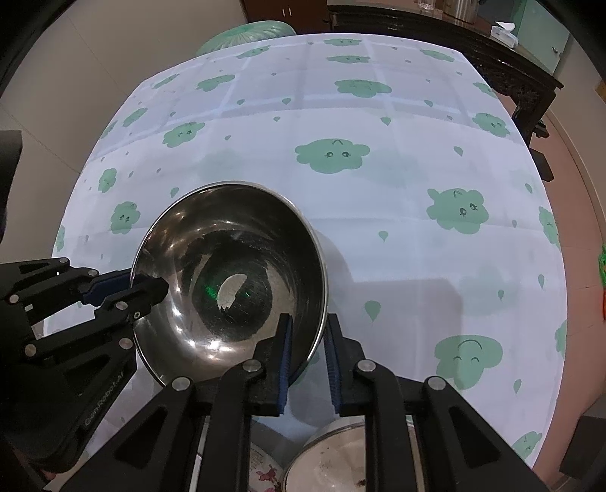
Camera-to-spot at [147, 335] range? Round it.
0.12 m
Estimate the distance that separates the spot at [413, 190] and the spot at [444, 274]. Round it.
0.08 m
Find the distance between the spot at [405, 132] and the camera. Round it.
0.20 m
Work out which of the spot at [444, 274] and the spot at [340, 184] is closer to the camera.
the spot at [444, 274]
